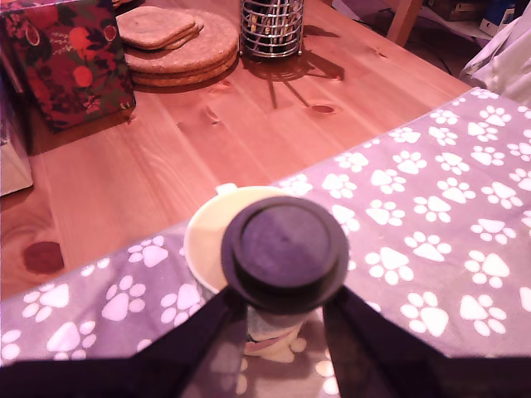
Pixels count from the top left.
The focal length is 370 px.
- Looking at the picture, what's the actual width of the dark grey-brown coffee capsule?
- 34 mm.
- What's the distance to the dark grey-brown coffee capsule from the camera position?
- 99 mm.
- Tell me how far into the scene the coffee cup sits, measured from the camera.
- 226 mm.
